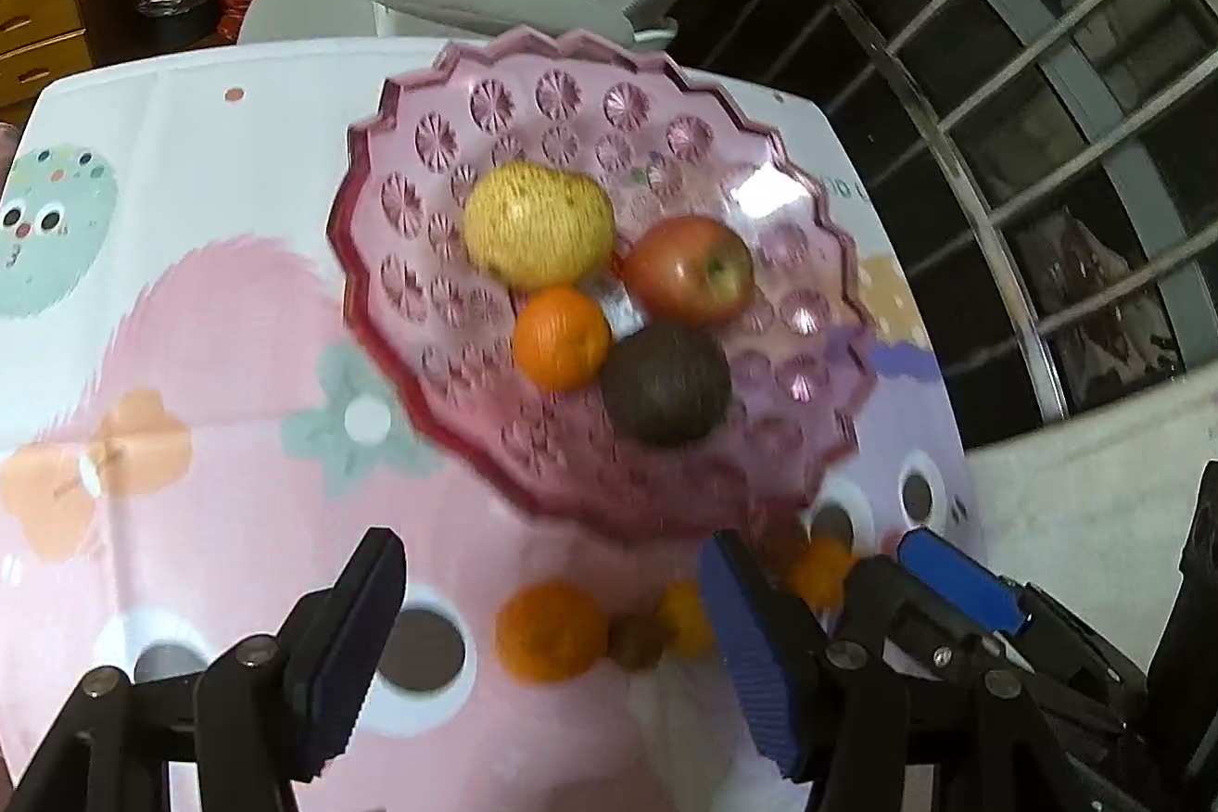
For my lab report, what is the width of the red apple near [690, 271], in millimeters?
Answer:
60 millimeters
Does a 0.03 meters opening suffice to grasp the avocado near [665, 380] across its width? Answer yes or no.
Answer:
no
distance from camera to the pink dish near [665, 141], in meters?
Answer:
0.315 meters
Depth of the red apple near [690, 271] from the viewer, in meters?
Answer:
0.259 meters
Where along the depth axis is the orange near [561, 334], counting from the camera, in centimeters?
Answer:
23.8 centimeters
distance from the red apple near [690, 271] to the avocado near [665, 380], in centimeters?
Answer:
7.0 centimeters
